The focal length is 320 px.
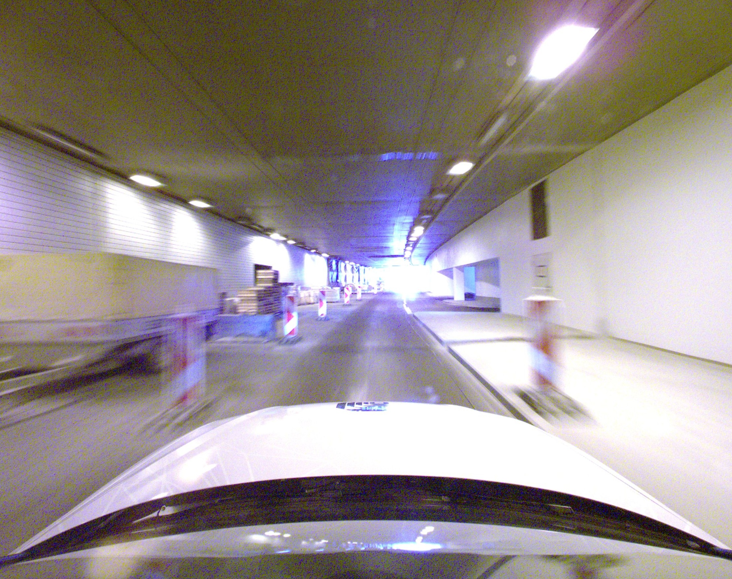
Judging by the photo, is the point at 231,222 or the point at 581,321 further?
the point at 231,222

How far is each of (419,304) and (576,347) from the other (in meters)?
14.8

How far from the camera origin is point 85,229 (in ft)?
23.7

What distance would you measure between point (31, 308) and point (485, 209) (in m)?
13.8

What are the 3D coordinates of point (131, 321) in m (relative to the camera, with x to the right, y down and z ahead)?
(-3.36, 0.45, 4.51)

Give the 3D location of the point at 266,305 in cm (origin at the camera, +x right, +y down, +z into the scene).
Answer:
(-421, 66, 1339)

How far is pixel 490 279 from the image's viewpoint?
19.9m

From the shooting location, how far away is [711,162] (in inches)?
191

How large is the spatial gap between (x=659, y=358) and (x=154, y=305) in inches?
319

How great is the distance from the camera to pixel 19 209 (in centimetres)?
589

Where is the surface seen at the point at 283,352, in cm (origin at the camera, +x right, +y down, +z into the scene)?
(-183, 135, 701)

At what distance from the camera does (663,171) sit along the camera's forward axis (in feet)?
18.4

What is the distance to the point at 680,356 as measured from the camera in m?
5.39

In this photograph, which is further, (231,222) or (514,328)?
(231,222)

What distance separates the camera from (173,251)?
34.2 feet

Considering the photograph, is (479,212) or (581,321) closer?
(581,321)

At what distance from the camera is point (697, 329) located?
17.1ft

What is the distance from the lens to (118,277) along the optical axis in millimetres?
4240

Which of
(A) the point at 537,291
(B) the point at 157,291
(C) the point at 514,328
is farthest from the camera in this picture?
(A) the point at 537,291

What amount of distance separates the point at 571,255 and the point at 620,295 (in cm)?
185

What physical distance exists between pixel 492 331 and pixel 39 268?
8891 mm

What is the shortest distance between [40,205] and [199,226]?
18.9 feet

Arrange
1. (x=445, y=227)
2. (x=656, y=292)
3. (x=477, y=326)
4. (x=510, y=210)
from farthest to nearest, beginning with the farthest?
(x=445, y=227)
(x=510, y=210)
(x=477, y=326)
(x=656, y=292)
